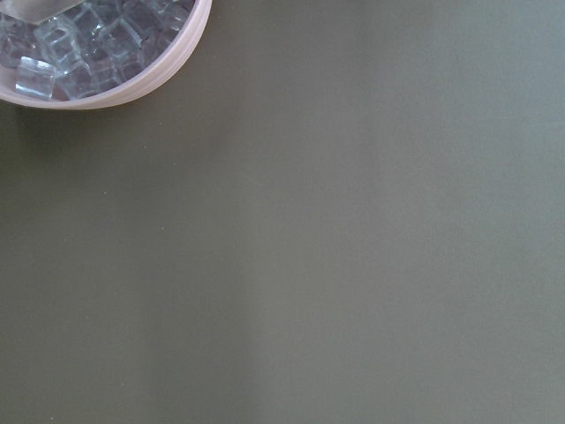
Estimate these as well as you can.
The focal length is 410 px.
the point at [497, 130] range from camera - 32.9 centimetres
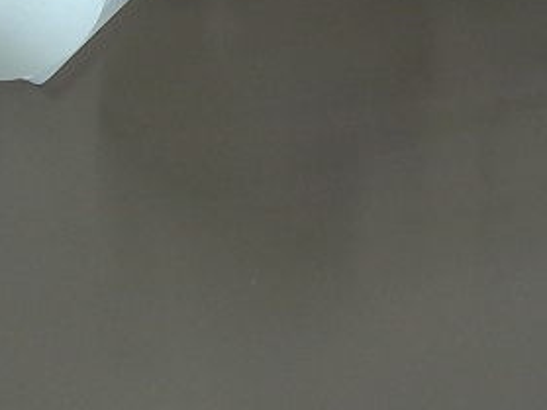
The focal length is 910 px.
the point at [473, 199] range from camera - 37.9 centimetres
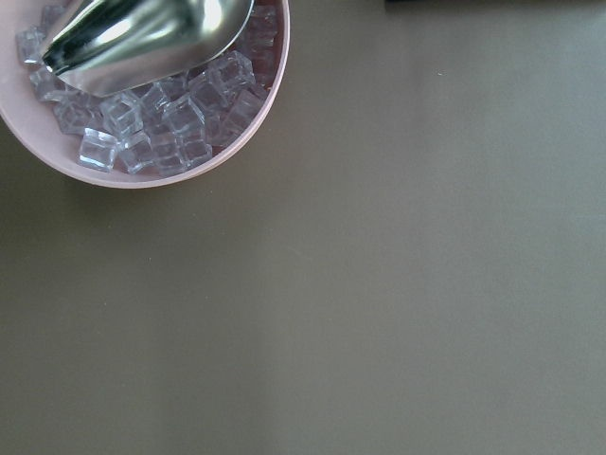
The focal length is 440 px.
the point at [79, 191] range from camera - 37.2 centimetres
